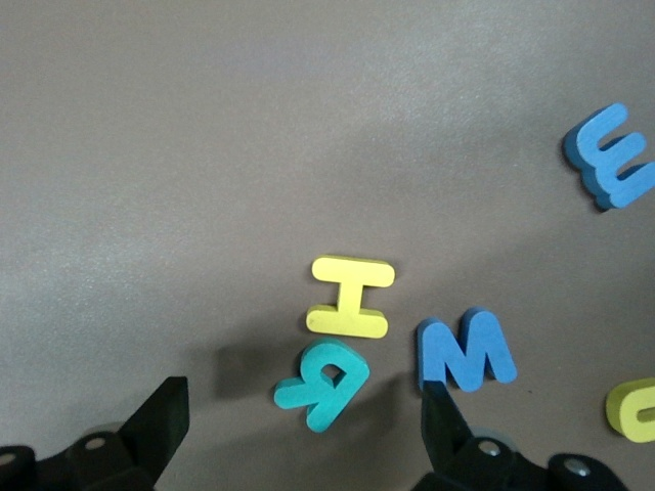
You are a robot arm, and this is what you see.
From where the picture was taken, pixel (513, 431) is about 168 millimetres away.
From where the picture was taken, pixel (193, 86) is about 152 millimetres away.
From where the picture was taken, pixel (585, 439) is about 170 millimetres away.
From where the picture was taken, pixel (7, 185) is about 151 millimetres away.
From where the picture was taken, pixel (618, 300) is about 166 millimetres away.
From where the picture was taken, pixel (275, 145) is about 155 millimetres away.
